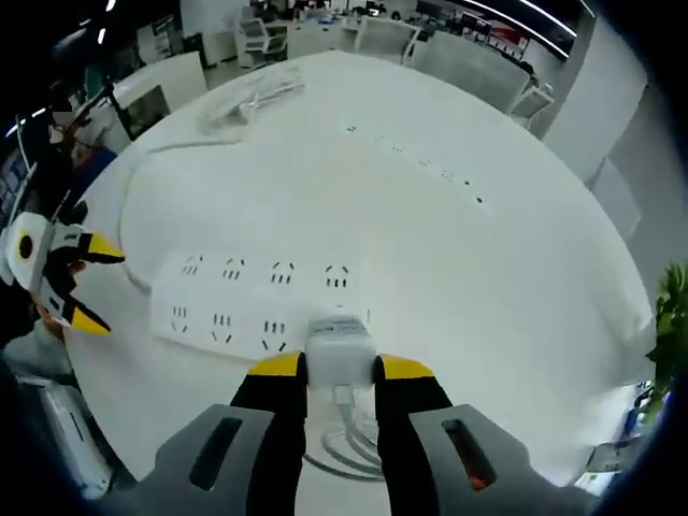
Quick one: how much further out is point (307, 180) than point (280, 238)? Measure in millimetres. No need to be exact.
roughly 40 millimetres
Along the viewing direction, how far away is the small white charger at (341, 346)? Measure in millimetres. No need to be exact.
roughly 105 millimetres
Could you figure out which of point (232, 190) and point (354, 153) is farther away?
point (354, 153)
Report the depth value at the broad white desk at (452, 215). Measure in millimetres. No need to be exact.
roughly 258 millimetres
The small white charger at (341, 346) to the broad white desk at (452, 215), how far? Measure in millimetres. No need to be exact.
roughly 227 millimetres
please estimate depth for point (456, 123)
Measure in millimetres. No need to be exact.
roughly 388 millimetres
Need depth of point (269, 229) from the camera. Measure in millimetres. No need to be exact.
roughly 229 millimetres
